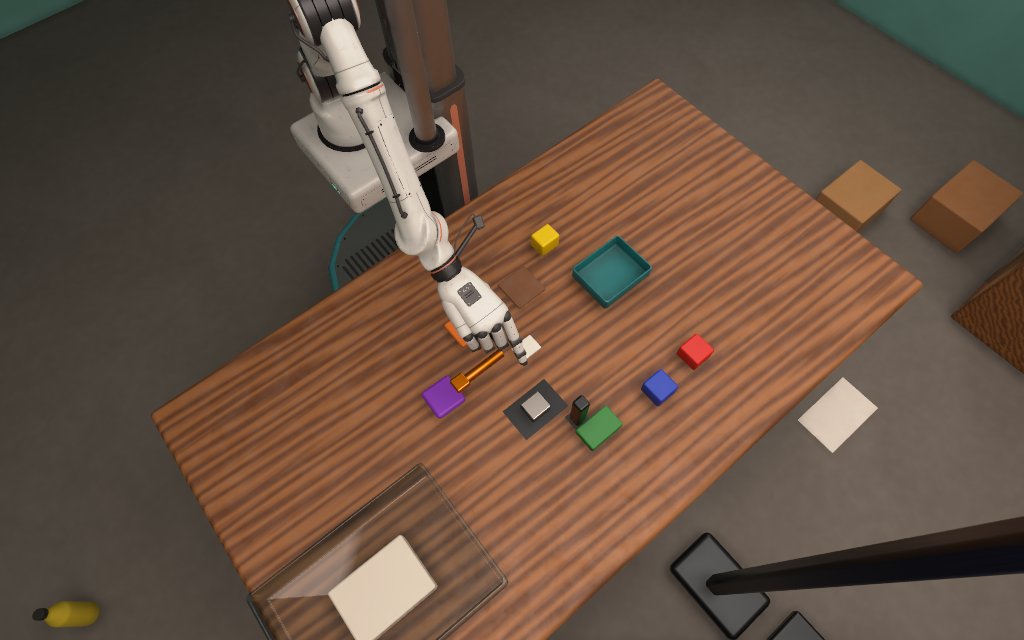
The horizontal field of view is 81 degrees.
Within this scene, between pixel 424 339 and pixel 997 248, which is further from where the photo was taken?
pixel 997 248

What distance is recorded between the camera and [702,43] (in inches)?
115.41

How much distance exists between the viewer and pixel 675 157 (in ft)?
5.650

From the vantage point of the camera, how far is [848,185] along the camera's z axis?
2.373 metres

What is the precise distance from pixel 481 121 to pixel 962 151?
2103 millimetres

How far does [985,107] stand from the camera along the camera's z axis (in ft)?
8.893

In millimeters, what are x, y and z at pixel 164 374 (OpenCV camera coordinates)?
(-1299, 204, 2249)

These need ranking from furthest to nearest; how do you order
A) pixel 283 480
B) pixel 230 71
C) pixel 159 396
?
pixel 230 71, pixel 159 396, pixel 283 480

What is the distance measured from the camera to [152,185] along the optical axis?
2.638 m

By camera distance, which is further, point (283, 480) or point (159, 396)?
point (159, 396)

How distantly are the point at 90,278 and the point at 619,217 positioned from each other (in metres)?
2.158

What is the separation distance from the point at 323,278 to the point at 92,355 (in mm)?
902

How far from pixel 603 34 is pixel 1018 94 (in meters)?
1.847

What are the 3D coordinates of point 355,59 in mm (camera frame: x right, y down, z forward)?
(-257, -428, 988)

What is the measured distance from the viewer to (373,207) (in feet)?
7.337

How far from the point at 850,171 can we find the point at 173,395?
2744 millimetres

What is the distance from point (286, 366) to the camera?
1.473 m

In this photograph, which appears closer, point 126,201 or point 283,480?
point 283,480

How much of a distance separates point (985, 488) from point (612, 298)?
1.546 metres

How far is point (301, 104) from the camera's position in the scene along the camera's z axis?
282.4 cm

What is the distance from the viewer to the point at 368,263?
6.994 feet

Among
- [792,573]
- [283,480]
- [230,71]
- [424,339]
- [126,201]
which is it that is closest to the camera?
[792,573]

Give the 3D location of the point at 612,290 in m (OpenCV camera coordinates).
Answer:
(0.257, -0.075, 1.536)
